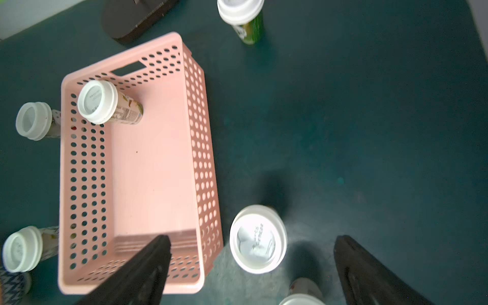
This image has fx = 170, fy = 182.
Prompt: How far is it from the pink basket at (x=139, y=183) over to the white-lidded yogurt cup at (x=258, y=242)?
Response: Close to 27.6 cm.

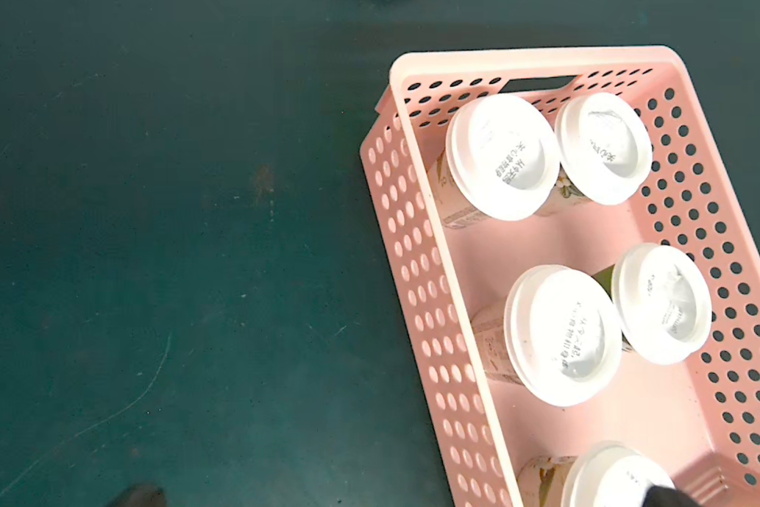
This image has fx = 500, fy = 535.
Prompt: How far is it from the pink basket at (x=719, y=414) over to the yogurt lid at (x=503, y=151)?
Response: Close to 27.6 cm.

